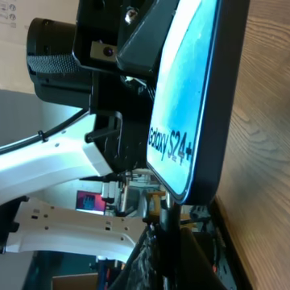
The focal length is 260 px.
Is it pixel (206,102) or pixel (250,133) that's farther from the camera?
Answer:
Pixel (250,133), I'd say.
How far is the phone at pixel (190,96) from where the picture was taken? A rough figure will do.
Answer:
Depth: 7 cm.
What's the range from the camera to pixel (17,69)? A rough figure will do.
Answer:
Close to 80 cm.
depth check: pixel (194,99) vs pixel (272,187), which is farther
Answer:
The farther one is pixel (272,187).
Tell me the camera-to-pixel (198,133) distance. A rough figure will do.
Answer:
6 cm.
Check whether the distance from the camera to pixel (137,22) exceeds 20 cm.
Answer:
no
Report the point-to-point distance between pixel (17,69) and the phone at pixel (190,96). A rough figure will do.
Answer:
Roughly 85 cm.
